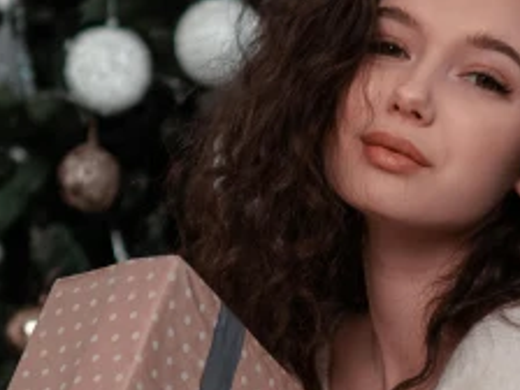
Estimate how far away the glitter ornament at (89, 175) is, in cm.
234.0
